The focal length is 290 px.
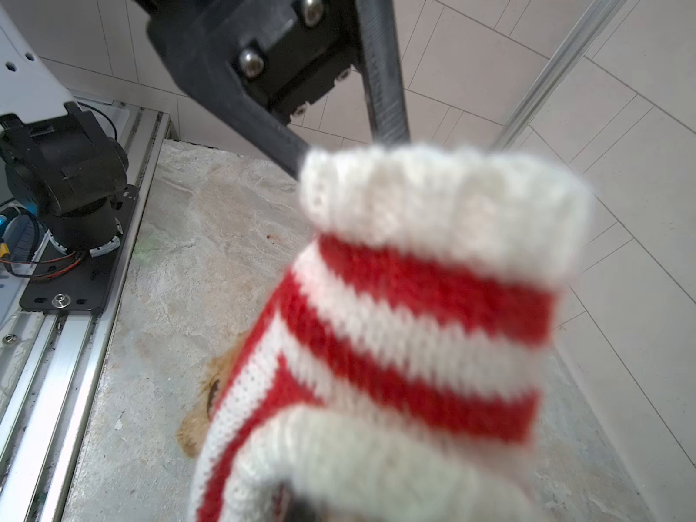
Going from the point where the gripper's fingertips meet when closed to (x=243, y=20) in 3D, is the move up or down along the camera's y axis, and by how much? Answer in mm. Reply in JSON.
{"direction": "up", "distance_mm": 116}

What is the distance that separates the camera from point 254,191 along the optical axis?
533 mm

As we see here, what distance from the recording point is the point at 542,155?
2.202 feet

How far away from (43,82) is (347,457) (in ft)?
1.190

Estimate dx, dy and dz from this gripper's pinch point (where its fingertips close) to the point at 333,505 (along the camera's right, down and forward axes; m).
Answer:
(0.002, -0.016, -0.041)

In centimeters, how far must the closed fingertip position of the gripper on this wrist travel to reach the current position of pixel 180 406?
28.1

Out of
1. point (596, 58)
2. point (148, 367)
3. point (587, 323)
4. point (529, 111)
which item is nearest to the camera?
point (148, 367)

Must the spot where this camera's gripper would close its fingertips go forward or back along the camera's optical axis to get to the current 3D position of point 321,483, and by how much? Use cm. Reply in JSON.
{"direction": "back", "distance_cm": 4.0}

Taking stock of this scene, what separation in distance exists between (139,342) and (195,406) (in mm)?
101

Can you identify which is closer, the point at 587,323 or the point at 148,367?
the point at 148,367

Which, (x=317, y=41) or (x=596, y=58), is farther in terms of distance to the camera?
(x=596, y=58)

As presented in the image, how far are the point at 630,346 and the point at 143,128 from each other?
2.963 feet

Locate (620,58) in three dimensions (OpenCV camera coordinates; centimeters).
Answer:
(48.2, -33.4, 56.4)

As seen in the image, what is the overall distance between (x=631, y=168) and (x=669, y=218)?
0.101m

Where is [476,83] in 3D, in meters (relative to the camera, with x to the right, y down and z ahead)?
(0.271, -0.348, 0.657)

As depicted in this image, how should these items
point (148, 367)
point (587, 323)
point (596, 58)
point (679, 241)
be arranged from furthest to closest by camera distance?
point (596, 58) > point (587, 323) > point (679, 241) > point (148, 367)

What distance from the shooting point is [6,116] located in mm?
223

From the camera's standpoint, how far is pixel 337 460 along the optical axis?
5.0 cm

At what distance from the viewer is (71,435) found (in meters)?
0.251

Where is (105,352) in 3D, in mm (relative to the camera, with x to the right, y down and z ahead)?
(-262, 92, 303)

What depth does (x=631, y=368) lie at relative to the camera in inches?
19.22

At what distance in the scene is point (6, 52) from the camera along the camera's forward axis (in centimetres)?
22.8

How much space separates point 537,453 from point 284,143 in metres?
0.529

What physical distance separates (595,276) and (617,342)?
4.42 inches

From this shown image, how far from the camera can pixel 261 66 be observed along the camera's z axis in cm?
8.8

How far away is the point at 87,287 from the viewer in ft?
1.063

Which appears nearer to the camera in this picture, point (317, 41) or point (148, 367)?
point (317, 41)
